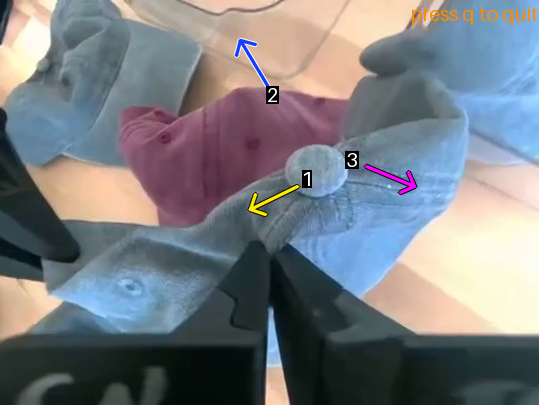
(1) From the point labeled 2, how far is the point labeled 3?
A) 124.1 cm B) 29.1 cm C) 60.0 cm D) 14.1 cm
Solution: B) 29.1 cm
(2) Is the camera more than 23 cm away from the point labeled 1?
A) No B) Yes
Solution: A) No
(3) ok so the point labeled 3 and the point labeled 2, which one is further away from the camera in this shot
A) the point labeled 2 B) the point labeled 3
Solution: A) the point labeled 2
